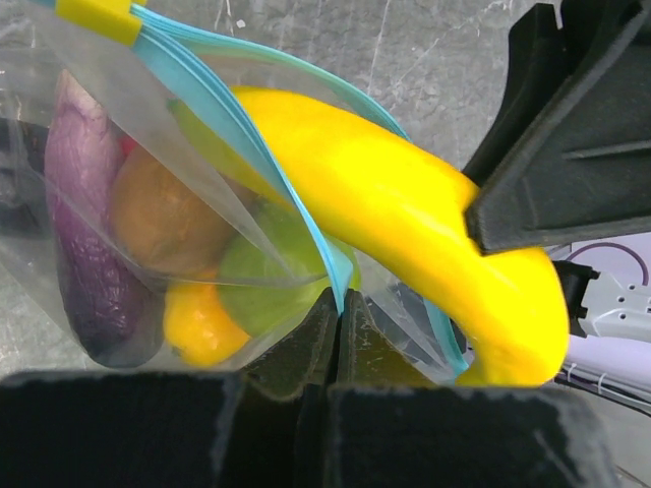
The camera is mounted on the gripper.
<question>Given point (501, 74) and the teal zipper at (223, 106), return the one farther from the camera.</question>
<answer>Point (501, 74)</answer>
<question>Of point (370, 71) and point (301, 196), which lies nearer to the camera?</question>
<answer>Point (301, 196)</answer>
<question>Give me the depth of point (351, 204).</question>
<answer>Roughly 11.5cm</answer>
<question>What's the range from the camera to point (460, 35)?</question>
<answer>Roughly 51.0cm</answer>
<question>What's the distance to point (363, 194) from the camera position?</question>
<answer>Roughly 11.4cm</answer>
